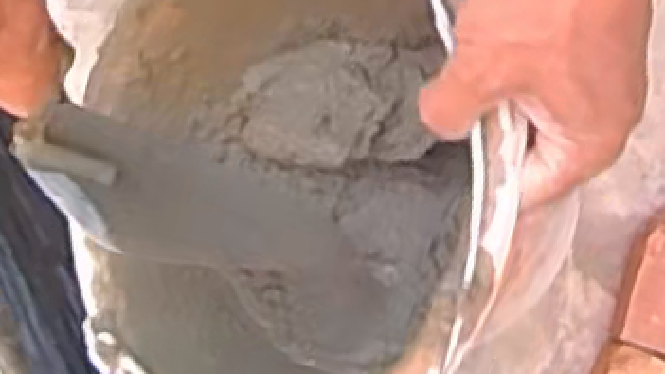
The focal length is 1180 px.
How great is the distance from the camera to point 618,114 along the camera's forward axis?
42.6 cm

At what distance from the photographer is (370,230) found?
61.6 cm

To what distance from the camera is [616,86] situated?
418mm

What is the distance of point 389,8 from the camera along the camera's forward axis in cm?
58.2

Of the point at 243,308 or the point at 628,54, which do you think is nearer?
the point at 628,54

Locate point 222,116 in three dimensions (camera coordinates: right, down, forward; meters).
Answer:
(-0.058, -0.037, 0.626)

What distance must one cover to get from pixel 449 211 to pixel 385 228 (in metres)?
0.04

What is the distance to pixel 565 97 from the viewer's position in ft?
1.34

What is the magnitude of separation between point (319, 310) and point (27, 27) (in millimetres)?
260

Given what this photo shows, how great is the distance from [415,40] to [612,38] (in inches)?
7.95

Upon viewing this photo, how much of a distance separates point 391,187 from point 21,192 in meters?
1.14

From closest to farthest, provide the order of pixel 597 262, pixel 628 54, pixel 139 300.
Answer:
pixel 628 54, pixel 139 300, pixel 597 262

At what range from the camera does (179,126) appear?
2.040 feet

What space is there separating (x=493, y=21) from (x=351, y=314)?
0.755 feet

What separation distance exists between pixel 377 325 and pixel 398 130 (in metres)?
0.10

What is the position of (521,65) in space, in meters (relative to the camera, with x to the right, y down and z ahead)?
(0.066, -0.042, 0.407)

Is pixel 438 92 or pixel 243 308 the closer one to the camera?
pixel 438 92

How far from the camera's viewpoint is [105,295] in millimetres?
579

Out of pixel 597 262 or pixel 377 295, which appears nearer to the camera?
pixel 377 295

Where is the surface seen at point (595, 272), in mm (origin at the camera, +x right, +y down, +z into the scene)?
(158, 51, 702)

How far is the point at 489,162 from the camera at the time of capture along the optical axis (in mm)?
445

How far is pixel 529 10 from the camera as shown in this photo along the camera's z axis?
40.0cm

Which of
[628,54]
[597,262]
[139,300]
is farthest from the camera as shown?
[597,262]
